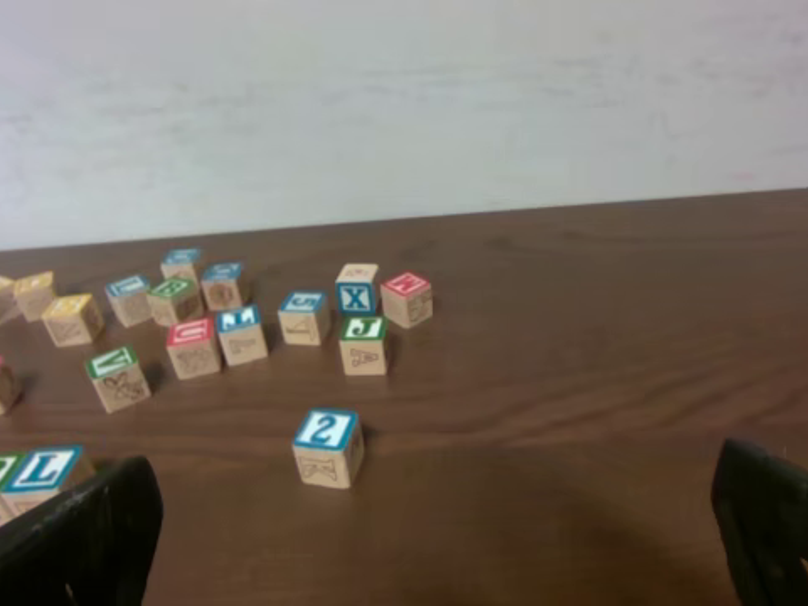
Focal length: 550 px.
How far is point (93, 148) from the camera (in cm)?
56.9
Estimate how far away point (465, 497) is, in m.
0.291
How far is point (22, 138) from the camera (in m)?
0.561
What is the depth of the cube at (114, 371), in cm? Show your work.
Actual span ≈ 4.0 cm
Edges: (107, 352), (129, 407)
Apparent span = √((129 − 107)² + (407 − 352)²) = 59 px
Depth = focal length × actual span ÷ apparent span = 550 × 4.0 ÷ 59 = 37.3 cm
